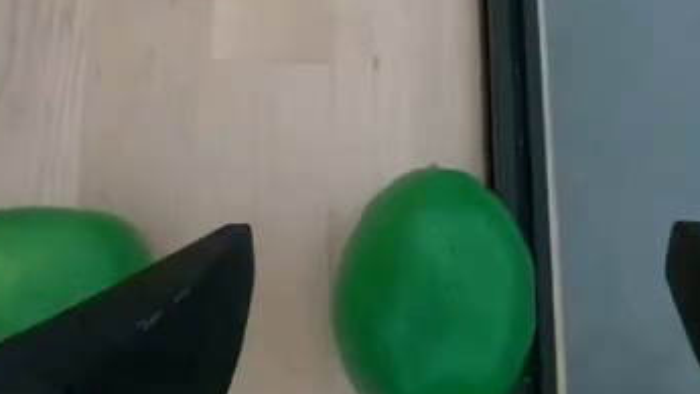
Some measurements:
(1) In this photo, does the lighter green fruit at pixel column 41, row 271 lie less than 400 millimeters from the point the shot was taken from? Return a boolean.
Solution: True
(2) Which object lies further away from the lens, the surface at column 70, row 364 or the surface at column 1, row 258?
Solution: The surface at column 1, row 258
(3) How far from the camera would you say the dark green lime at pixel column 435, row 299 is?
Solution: 207 millimeters
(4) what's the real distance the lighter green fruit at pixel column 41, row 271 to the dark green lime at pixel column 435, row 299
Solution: 122 millimeters
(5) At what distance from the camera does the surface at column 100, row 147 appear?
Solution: 260 millimeters
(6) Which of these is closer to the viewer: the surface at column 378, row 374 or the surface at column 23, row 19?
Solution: The surface at column 378, row 374
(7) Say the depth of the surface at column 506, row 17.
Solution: 266 millimeters
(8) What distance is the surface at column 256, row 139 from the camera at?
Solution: 267 millimeters
